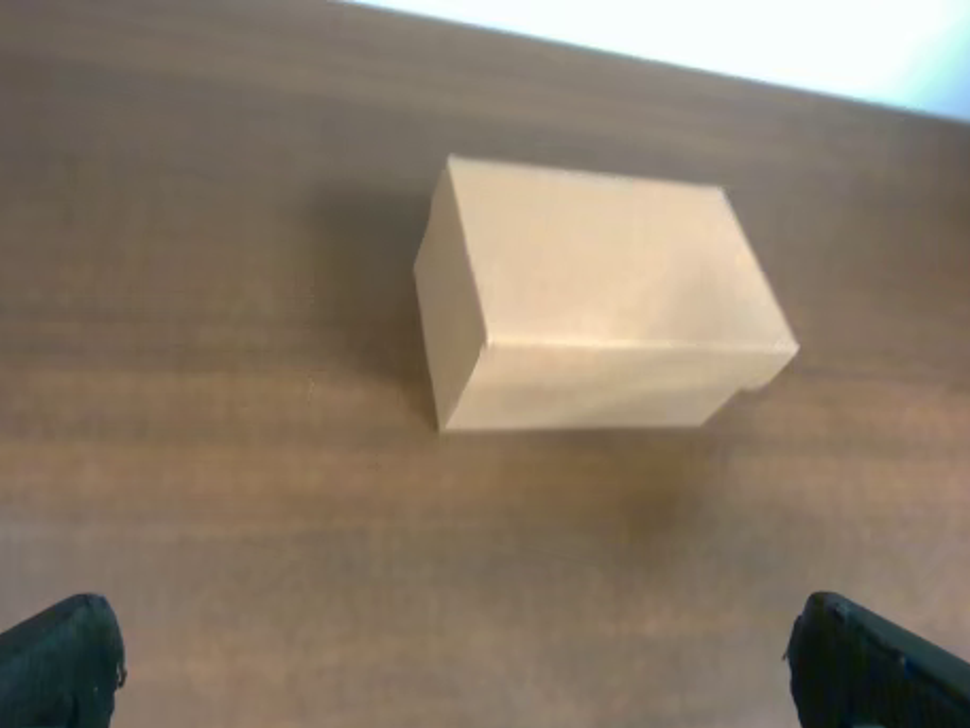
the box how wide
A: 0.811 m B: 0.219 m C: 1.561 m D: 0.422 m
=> B: 0.219 m
